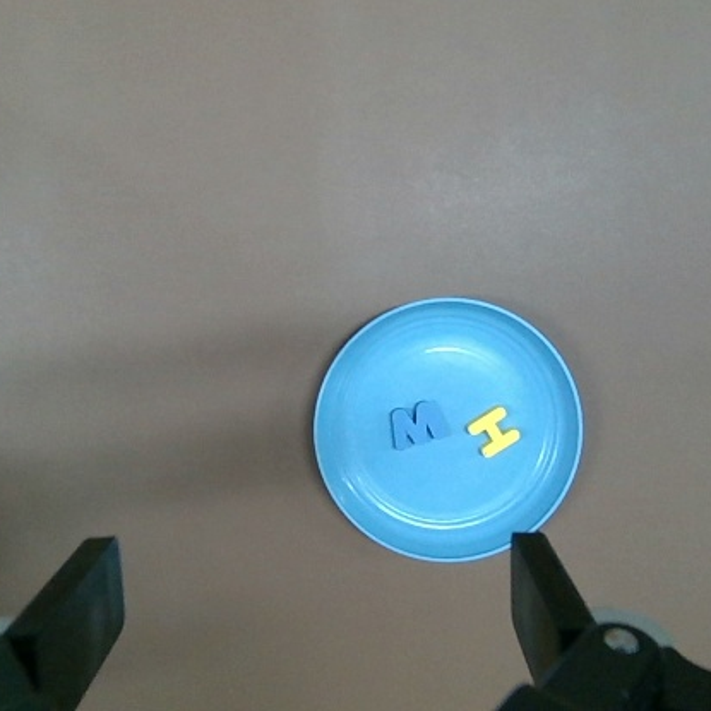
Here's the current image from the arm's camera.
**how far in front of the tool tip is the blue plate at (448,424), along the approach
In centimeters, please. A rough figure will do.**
33 cm

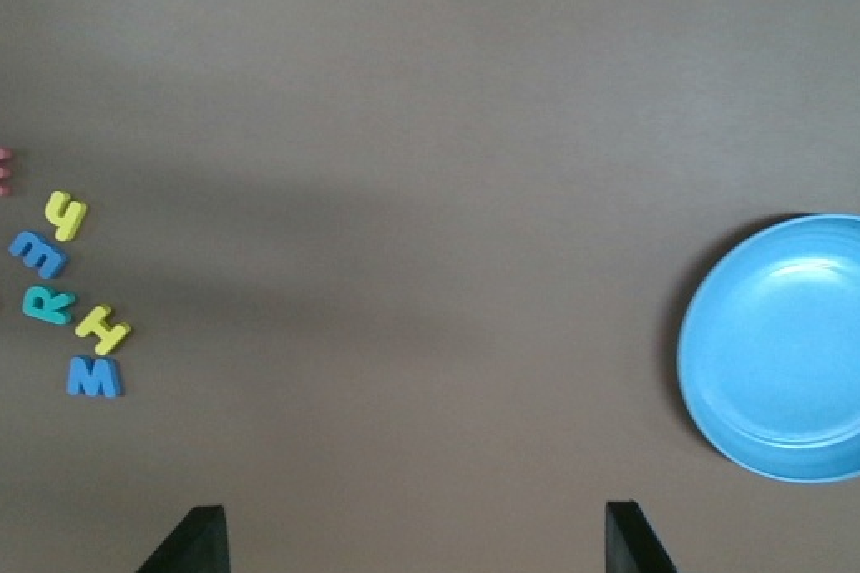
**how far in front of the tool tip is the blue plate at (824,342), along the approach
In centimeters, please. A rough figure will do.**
30 cm

